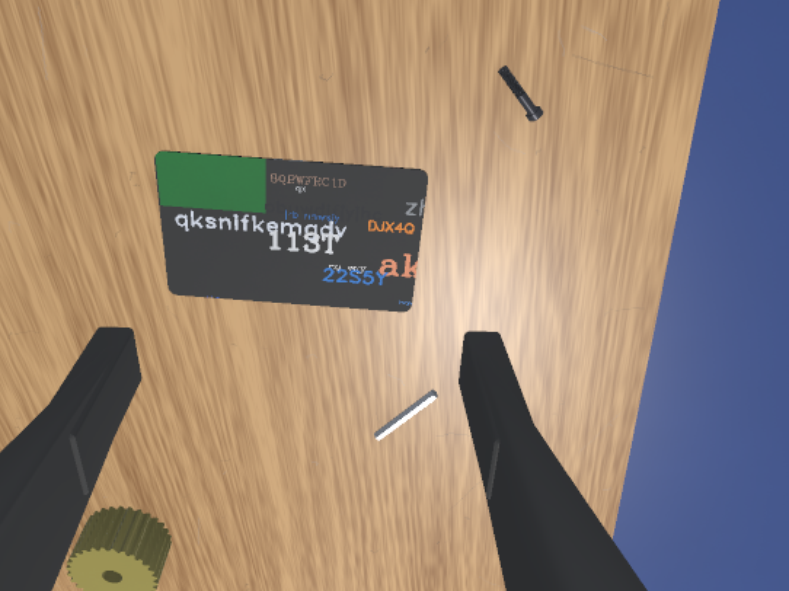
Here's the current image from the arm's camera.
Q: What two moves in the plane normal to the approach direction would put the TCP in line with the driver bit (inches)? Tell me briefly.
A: Jog 1.3 inches to the right and 2.9 inches down.
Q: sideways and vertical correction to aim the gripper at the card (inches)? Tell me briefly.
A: Translate 0.3 inches to the left and 0.2 inches up.
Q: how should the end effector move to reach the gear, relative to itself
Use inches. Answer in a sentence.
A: It needs 3.4 inches to the left, 5.7 inches down and 2.1 inches forward.
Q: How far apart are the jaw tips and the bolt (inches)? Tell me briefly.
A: roughly 3.8 inches
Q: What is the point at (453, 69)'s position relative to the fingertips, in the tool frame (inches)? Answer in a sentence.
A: Travel 1.6 inches to the right, 2.3 inches up and 2.3 inches forward.
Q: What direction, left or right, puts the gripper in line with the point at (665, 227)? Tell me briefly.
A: right
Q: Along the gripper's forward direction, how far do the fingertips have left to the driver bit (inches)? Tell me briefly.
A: It's 2.4 inches.
